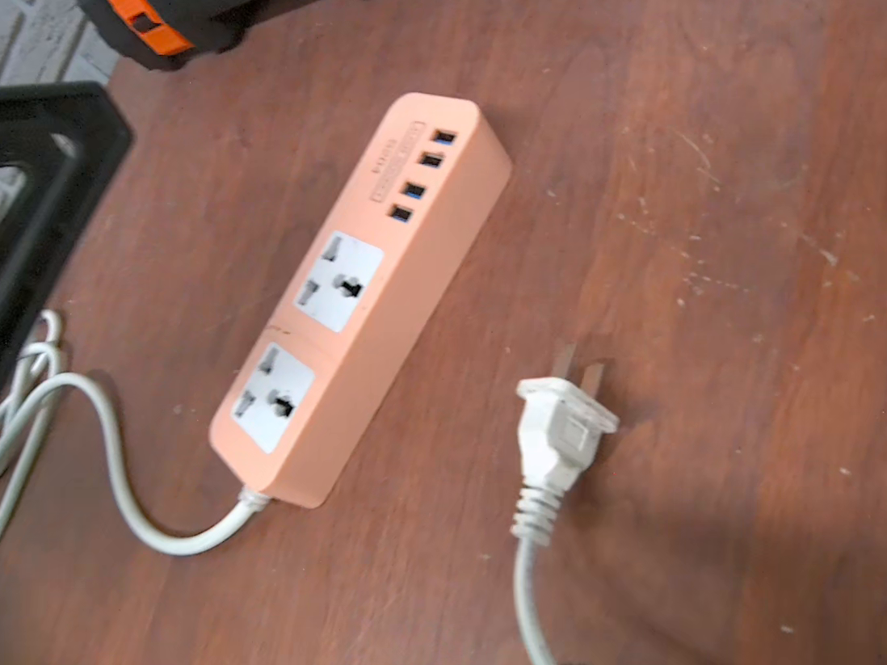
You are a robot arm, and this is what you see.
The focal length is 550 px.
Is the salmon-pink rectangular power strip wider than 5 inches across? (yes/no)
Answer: No.
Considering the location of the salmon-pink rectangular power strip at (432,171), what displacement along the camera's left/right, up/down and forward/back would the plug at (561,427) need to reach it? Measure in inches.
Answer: Left by 1.4 inches, up by 3.4 inches, forward by 1.9 inches.
